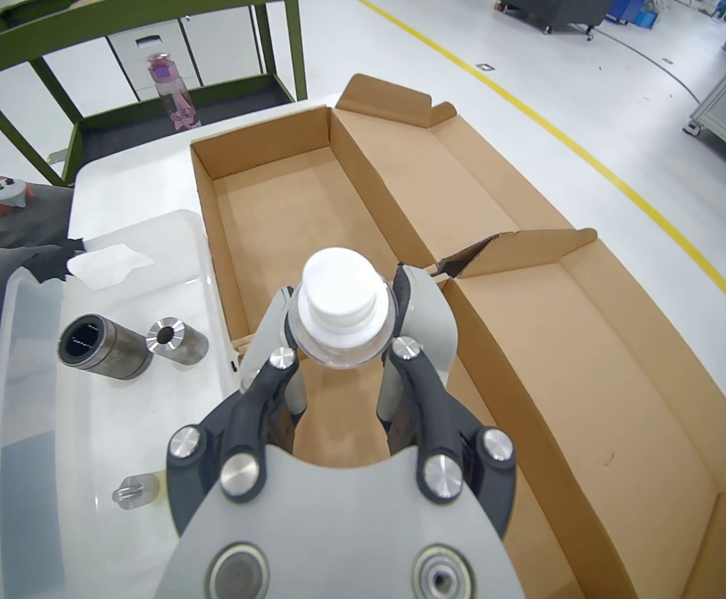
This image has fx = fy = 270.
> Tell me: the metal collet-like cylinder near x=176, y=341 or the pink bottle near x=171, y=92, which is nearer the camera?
Closer: the metal collet-like cylinder
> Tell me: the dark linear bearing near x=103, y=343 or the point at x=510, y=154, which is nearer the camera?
Closer: the dark linear bearing near x=103, y=343
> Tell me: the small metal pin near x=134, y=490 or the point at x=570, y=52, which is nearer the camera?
Closer: the small metal pin near x=134, y=490
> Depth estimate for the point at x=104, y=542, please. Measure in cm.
Looks like 22.0 centimetres.
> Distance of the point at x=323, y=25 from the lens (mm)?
Roughly 2226 millimetres.
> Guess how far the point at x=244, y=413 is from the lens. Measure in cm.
I'd estimate 7.1 centimetres.
